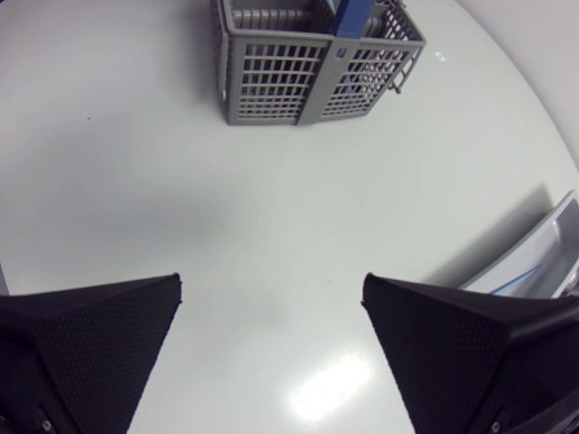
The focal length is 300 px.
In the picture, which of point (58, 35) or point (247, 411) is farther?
point (58, 35)

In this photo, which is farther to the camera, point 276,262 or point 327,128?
point 327,128

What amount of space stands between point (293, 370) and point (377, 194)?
174mm

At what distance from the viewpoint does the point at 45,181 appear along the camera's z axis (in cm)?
21.1

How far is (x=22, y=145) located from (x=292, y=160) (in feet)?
0.95

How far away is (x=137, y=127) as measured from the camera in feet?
0.80

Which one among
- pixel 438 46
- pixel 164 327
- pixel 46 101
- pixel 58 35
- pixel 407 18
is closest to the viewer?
pixel 164 327

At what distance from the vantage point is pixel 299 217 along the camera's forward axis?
0.826ft

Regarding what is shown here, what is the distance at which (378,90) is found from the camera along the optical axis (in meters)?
0.25

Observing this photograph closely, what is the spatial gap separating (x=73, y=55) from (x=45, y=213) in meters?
0.20

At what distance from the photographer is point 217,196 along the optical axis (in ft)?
0.80

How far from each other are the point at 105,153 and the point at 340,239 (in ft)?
0.74

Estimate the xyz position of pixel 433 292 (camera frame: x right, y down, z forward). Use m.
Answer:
(0.038, 0.020, 0.069)

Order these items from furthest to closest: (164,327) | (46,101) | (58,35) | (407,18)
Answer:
(58,35) > (46,101) > (407,18) > (164,327)

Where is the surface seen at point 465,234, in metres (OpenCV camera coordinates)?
(0.193, 0.021, 0.284)

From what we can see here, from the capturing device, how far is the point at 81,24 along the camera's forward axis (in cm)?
26.2

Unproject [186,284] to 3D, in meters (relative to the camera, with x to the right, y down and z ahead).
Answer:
(-0.080, 0.053, 0.220)

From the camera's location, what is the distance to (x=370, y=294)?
0.10 meters

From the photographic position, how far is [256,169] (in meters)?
0.26

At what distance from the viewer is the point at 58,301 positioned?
0.04 m

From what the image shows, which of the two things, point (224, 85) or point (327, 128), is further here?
point (327, 128)

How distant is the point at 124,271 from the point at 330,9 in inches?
9.97

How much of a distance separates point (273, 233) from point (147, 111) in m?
0.17
